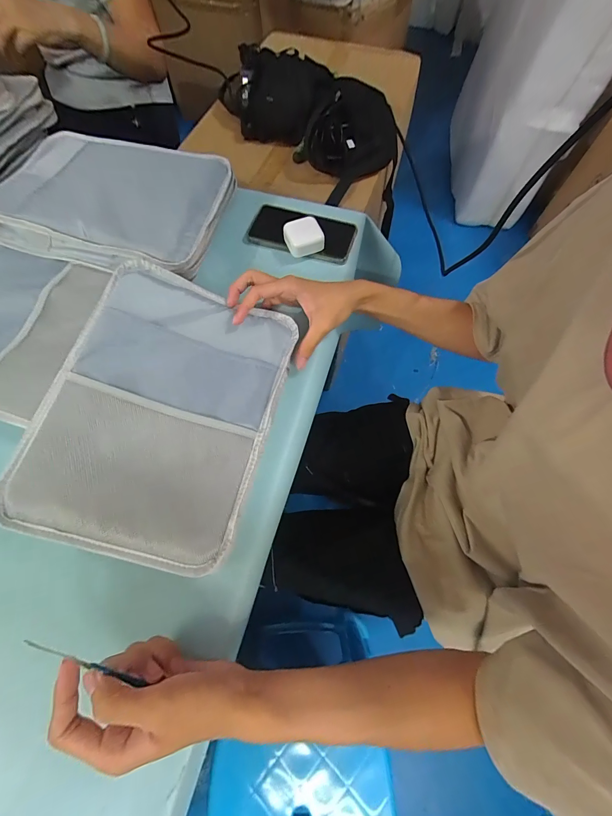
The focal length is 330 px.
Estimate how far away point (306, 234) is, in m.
0.488
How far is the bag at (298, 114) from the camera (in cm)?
67.0
